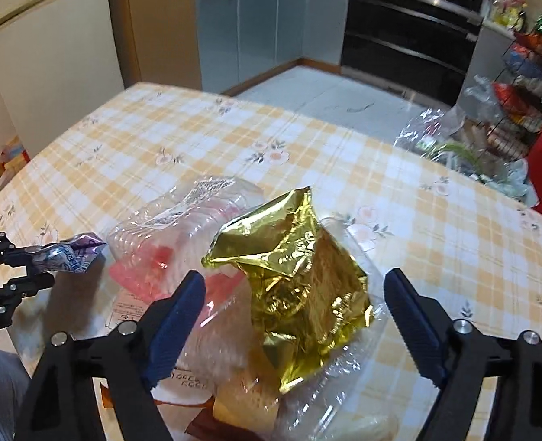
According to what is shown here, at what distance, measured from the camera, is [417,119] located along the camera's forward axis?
3.395 ft

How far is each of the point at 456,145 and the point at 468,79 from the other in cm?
72.0

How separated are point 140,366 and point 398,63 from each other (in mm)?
1971

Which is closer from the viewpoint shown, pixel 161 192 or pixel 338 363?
pixel 338 363

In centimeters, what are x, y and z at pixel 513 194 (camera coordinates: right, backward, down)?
(100.8, -76.8, -9.1)

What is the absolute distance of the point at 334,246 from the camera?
0.616ft

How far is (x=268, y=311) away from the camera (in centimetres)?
15.7

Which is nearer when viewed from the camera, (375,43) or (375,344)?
(375,344)

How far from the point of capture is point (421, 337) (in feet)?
0.234

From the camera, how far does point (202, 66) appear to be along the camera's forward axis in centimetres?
115.0

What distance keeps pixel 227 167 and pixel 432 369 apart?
1.161 feet

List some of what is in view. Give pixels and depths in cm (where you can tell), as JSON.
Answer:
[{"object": "floor", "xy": [339, 101], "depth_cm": 149.9}, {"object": "crumpled gold foil bag", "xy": [295, 268], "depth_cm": 16.4}, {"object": "fridge", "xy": [44, 34]}]

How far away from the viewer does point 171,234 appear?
0.191 meters

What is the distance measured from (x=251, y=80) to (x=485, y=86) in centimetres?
137.6

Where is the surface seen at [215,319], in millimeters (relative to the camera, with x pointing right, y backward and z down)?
(-36, -159, 62)

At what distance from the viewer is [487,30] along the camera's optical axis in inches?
33.29

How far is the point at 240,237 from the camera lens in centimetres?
16.7

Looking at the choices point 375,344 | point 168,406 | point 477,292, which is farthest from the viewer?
point 477,292
